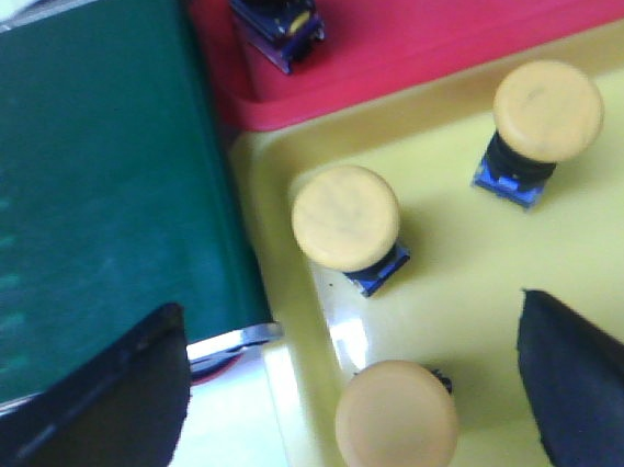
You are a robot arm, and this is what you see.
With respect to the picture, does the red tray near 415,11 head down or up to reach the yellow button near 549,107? Down.
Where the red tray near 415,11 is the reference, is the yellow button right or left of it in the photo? Right.
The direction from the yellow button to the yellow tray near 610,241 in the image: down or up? Down.
